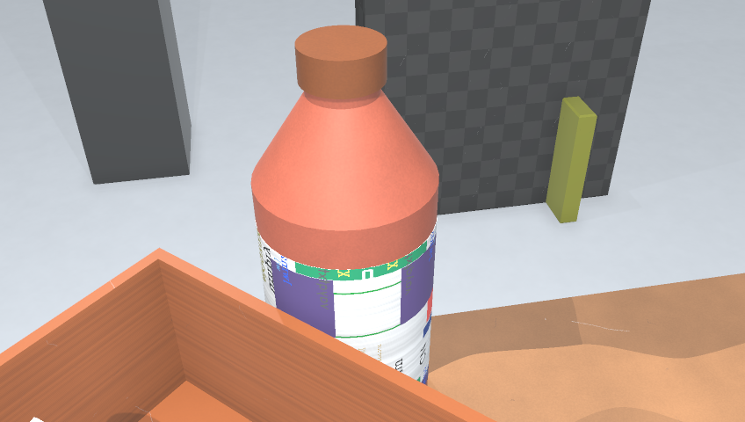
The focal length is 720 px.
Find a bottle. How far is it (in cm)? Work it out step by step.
Location: (350, 206)
Edges: (336, 338), (353, 26)
Span in the image = √((353 − 336)² + (338 − 26)²) = 312 px
Actual span ≈ 11.1 cm
Distance = focal length × actual span / span in the image = 720 × 11.1 / 312 = 25.6 cm
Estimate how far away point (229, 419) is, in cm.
31.1
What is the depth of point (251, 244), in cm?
173.1
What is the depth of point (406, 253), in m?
0.249
